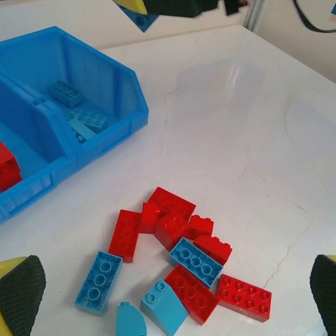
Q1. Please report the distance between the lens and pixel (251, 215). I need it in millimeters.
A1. 423

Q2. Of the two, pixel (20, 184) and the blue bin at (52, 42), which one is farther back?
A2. blue bin at (52, 42)

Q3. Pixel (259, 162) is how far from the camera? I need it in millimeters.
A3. 500

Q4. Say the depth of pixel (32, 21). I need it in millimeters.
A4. 568

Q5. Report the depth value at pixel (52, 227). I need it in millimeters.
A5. 371

